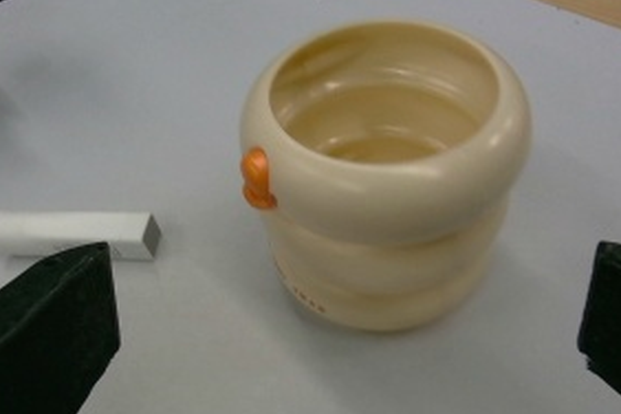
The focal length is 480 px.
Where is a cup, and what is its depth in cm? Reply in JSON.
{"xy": [388, 168], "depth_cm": 14.2}
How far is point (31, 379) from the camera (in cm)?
6.5
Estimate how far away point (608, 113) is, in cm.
28.1
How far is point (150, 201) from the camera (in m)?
0.279
